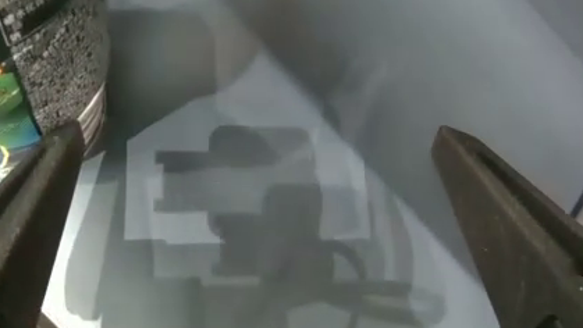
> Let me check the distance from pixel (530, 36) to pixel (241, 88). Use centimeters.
19.1 centimetres
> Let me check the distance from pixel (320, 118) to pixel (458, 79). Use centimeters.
9.0 centimetres
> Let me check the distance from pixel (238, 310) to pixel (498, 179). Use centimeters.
11.8 centimetres
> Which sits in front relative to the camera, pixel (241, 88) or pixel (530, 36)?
pixel (241, 88)
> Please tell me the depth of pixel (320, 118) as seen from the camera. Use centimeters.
22.2 centimetres
